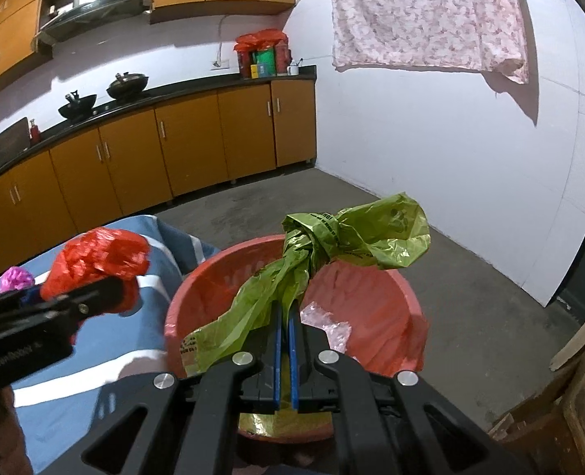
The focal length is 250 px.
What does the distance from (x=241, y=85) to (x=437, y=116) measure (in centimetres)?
117.7

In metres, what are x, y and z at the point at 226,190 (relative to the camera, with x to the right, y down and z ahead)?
(-0.467, -0.333, 1.732)

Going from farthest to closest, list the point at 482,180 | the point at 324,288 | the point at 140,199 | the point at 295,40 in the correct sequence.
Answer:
the point at 295,40 > the point at 140,199 > the point at 482,180 > the point at 324,288

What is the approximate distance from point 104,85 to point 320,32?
5.379 feet

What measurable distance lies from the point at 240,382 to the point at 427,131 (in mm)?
1324

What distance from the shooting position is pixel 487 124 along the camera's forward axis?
2.444 ft

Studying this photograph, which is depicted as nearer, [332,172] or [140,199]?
[140,199]

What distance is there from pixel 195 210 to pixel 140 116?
2.324 ft

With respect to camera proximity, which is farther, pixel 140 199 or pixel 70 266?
pixel 140 199

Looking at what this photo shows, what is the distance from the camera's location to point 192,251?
2.030ft

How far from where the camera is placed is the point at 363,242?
137mm

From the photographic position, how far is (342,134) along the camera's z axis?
1610mm

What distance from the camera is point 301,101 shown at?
1649 millimetres

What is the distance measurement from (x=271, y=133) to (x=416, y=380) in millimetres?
1804

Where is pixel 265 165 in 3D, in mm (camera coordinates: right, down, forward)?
(-193, -524, 1789)

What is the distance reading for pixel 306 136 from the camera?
182.1cm

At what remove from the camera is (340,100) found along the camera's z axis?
4.882 ft

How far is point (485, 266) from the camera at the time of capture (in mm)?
945

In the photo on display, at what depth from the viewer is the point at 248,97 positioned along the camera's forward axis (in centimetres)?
146.1

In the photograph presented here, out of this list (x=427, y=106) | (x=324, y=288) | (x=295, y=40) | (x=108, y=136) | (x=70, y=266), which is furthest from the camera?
(x=295, y=40)

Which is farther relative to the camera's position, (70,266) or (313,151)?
(313,151)

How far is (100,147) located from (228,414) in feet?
5.42

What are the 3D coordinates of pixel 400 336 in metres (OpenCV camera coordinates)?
(0.114, 0.104, 0.234)
